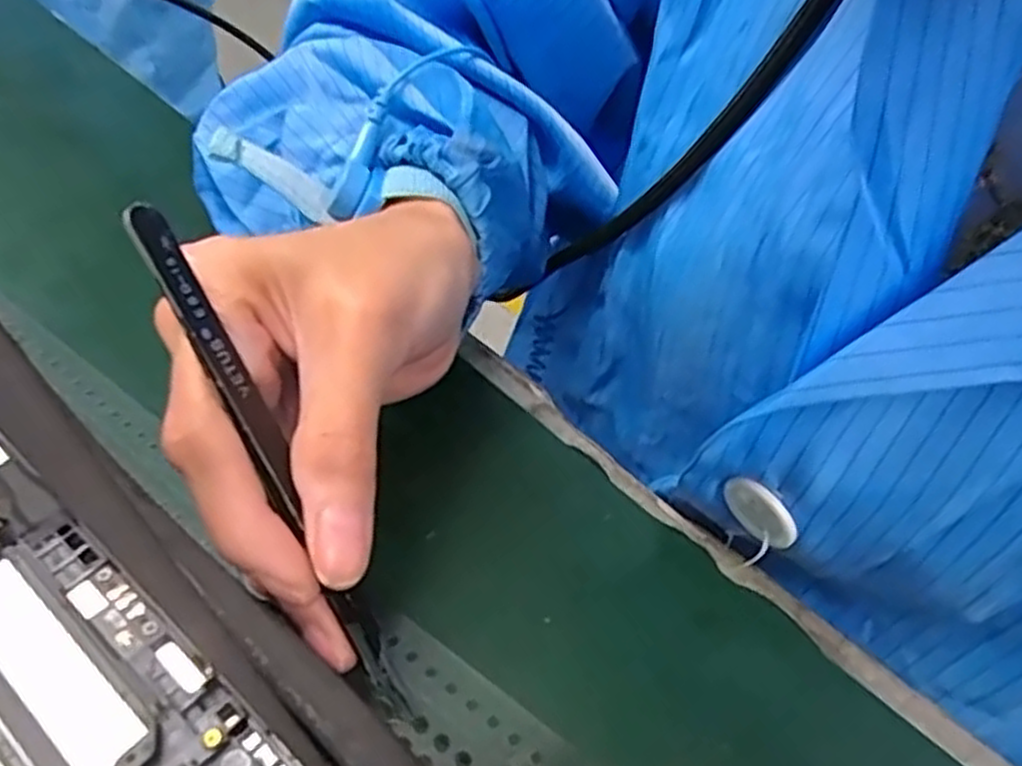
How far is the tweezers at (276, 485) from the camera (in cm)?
16.2
